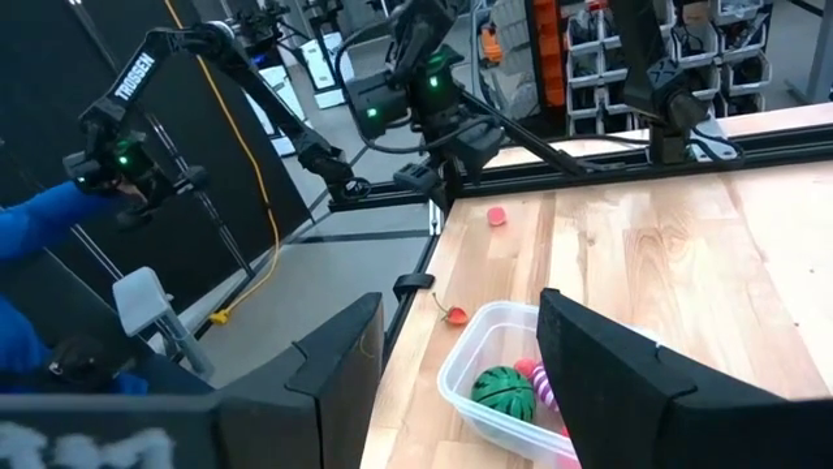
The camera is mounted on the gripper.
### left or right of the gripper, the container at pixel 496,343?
The container at pixel 496,343? right.

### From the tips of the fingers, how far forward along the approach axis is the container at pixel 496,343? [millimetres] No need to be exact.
264 mm.

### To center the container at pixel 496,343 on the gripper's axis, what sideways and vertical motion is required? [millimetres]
You'd move 68 mm right and 194 mm down.

